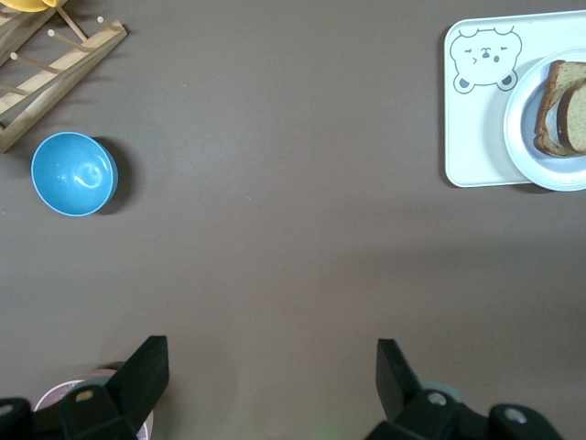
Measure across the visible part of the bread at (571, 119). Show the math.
Physical size ≈ 9.4 cm
Endpoints: (571, 87), (571, 151)
Apparent size = 151 - 87 = 64 px
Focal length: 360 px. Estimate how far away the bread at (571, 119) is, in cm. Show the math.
Distance from the camera = focal length * physical size / apparent size = 360 * 9.4 / 64 = 52.9 cm
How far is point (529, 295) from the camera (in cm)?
63.0
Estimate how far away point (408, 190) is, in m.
0.614
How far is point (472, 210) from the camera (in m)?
0.616
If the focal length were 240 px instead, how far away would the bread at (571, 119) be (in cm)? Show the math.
Distance from the camera = focal length * physical size / apparent size = 240 * 9.4 / 64 = 35.2 cm
